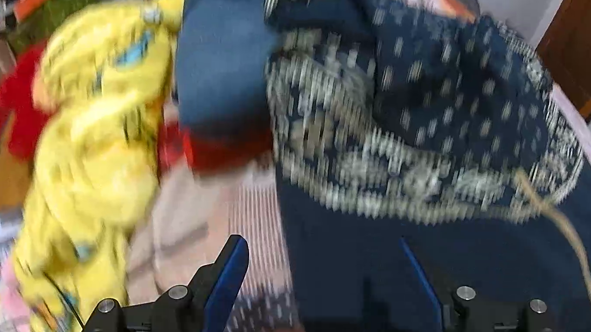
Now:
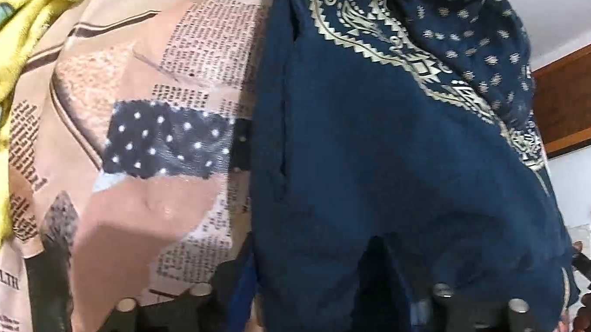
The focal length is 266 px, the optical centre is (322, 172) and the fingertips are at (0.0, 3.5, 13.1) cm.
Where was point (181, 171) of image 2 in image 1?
[275, 331]
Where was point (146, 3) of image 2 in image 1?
[194, 213]
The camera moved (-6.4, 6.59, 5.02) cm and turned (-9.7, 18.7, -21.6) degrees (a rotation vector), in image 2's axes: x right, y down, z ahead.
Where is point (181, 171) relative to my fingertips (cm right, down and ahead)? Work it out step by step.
In image 1: (275, 331)
Lens distortion: too large to triangulate
Depth by eye ≈ 12.7 cm
Right of the camera ≈ -7.5 cm
Down from the camera ≈ 0.0 cm
Offset = (right, down, depth) - fingertips = (-7.5, 0.0, 12.7) - (0.0, 3.5, 13.1) = (-7.5, -3.5, -0.4) cm
Between the fingers? no
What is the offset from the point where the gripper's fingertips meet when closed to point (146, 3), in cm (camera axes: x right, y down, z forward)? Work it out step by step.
In image 1: (194, 213)
Lens distortion: too large to triangulate
Depth by eye ≈ 13.4 cm
Right of the camera ≈ -13.0 cm
Down from the camera ≈ -12.5 cm
Offset = (right, down, depth) - fingertips = (-13.0, -12.5, 13.4) - (0.0, 3.5, 13.1) = (-13.0, -16.0, 0.3) cm
Between the fingers? no
